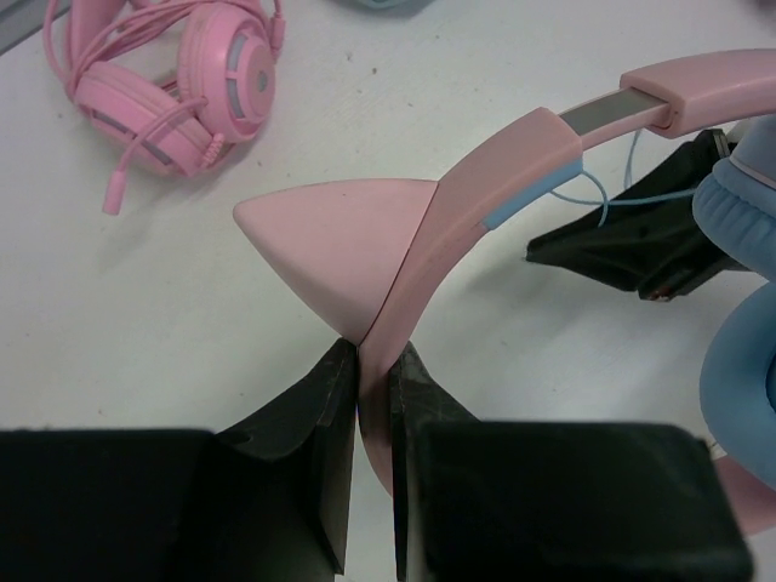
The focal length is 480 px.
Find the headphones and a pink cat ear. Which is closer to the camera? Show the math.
Headphones: pixel (178, 126), depth: about 34.3 cm
Pink cat ear: pixel (335, 239), depth: about 11.9 cm
Comparison: 11.9 < 34.3
Closer to the camera: pink cat ear
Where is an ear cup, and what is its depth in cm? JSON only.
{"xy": [224, 55], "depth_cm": 33.4}
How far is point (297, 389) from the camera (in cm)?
10.2
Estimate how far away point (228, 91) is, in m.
0.351
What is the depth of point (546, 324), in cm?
44.9
